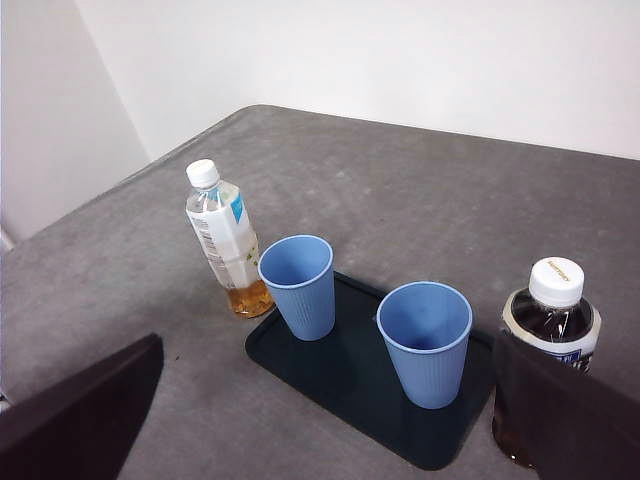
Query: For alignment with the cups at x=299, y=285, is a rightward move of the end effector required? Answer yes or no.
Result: No.
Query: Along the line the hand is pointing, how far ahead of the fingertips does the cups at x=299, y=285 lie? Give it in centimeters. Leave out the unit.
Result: 31.0
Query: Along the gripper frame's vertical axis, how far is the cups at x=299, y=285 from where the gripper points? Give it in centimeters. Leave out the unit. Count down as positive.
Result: 14.0
